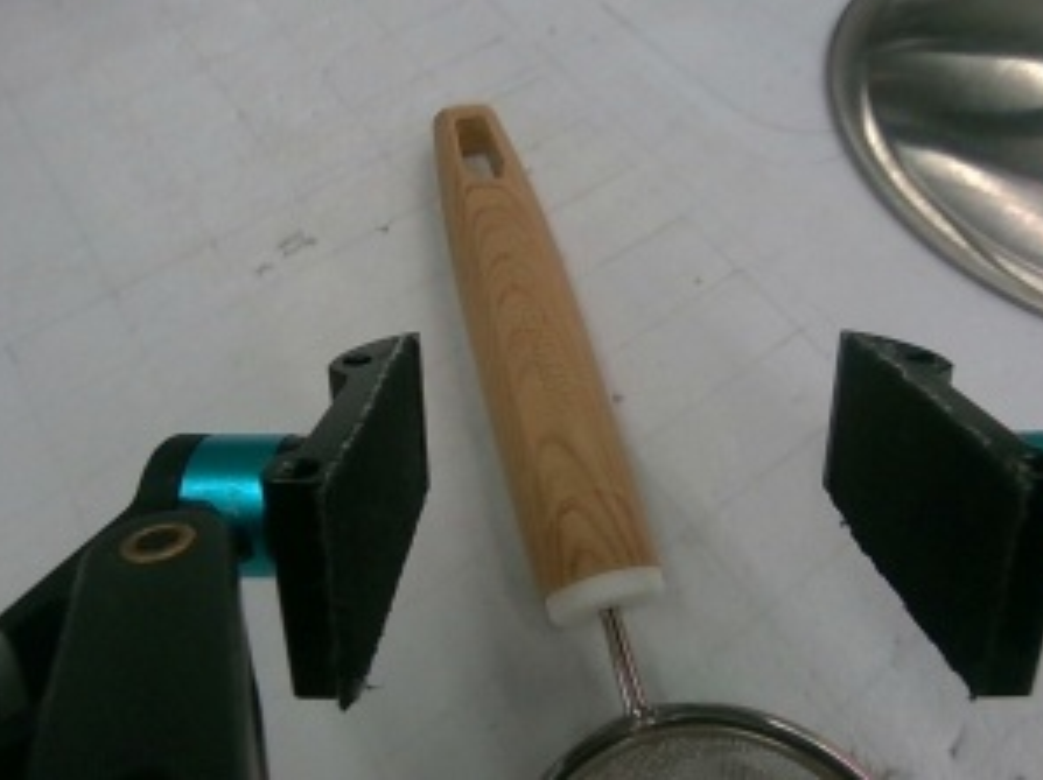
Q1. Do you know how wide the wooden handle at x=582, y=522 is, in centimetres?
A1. 2.1 cm

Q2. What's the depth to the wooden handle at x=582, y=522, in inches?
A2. 4.9 in

